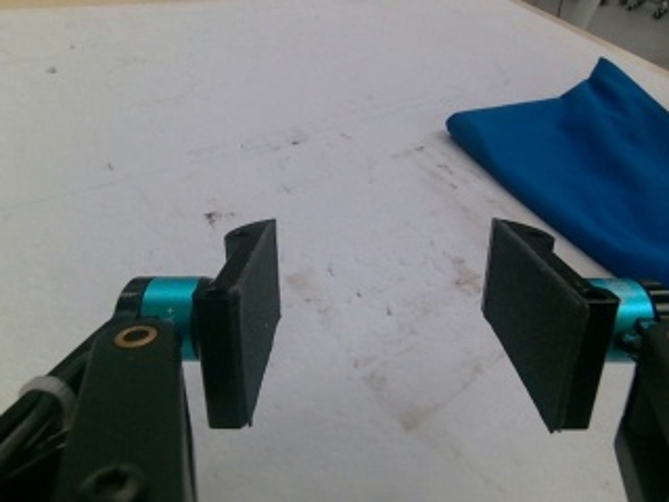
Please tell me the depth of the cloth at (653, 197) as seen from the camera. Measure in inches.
10.8 inches
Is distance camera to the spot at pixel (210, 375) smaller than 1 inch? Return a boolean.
false
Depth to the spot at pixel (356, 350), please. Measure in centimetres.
16.8 centimetres
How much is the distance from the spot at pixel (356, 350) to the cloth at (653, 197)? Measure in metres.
0.228 metres
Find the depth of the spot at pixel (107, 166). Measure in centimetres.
21.6 centimetres
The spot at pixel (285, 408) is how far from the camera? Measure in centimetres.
14.9 centimetres
